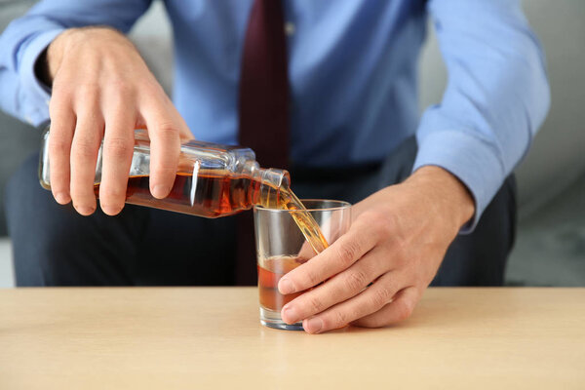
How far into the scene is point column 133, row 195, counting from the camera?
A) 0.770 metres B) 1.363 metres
A)
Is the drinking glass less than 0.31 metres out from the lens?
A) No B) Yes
A)
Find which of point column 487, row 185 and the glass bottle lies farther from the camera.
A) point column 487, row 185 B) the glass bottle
A)
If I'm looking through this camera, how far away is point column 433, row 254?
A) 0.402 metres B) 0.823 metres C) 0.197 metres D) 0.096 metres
B)
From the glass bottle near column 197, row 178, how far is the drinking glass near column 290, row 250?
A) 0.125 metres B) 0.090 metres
B)
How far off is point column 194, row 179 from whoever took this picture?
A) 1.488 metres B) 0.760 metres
B)
